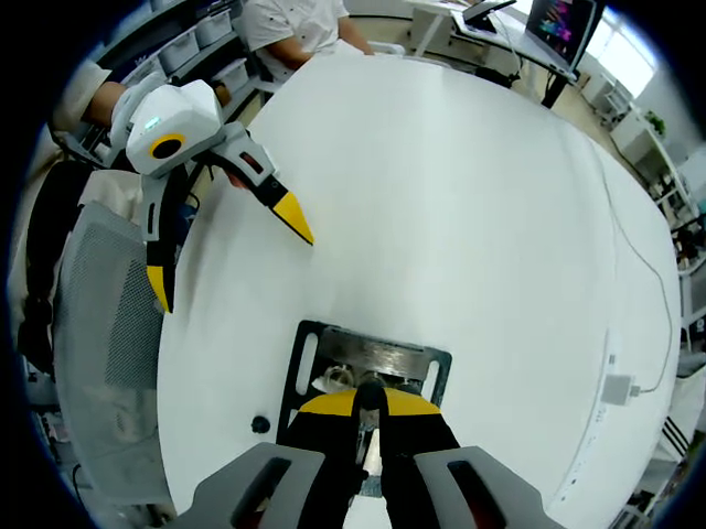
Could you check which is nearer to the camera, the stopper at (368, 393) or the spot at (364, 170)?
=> That would be the stopper at (368, 393).
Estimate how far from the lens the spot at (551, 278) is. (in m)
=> Maybe 0.205 m.
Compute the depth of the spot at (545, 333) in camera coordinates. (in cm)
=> Around 19.3 cm.
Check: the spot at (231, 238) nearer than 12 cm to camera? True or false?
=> False.
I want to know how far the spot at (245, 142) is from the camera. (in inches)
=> 5.9 in or so.
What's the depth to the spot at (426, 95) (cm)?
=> 27.0 cm.
